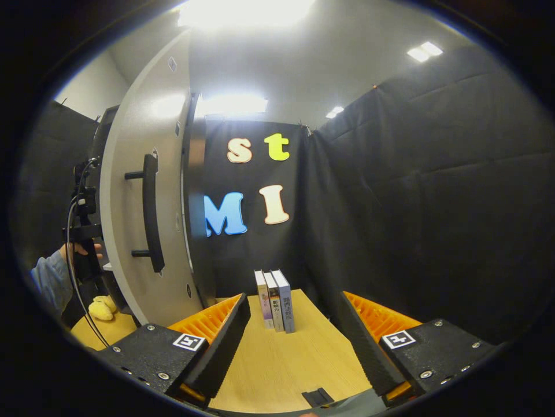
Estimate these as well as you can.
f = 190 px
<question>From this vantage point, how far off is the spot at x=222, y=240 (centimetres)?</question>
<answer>109.7 centimetres</answer>
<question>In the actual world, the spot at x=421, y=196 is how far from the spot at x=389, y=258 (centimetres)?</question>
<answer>32.8 centimetres</answer>
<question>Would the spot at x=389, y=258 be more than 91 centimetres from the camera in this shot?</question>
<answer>nope</answer>
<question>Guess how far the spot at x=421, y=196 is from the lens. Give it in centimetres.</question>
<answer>52.2 centimetres</answer>
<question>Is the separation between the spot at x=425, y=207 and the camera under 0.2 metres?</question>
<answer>nope</answer>
